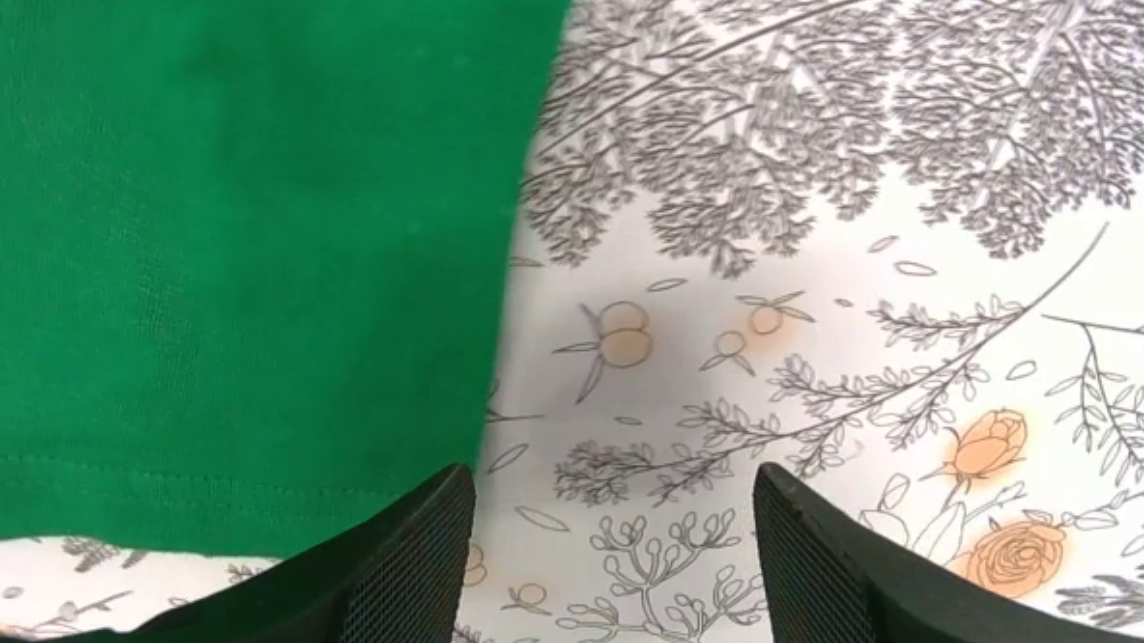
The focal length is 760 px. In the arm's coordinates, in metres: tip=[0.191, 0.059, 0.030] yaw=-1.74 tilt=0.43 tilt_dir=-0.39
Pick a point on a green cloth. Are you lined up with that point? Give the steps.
Green cloth: at (267, 114)
Spot straight below the gripper: (603, 427)
Offset right in the picture ~ -0.059 m
Offset up in the picture ~ 0.067 m
Picture right, in the arm's axes = (cos(yaw), sin(yaw)) = (cos(-1.74), sin(-1.74)) = (-0.168, -0.986)
Picture up, in the arm's axes = (-sin(yaw), cos(yaw)) = (0.986, -0.168)
Move = offset right * picture right + offset up * picture up = -0.059 * (-0.168, -0.986) + 0.067 * (0.986, -0.168) = (0.076, 0.047) m
Goal = tip + move = (0.191, 0.059) + (0.076, 0.047) = (0.267, 0.106) m
Distance to move = sqrt(0.076**2 + 0.047**2) = 0.089 m
Lined up (within 0.02 m)? 0.089 >= 0.02, so no
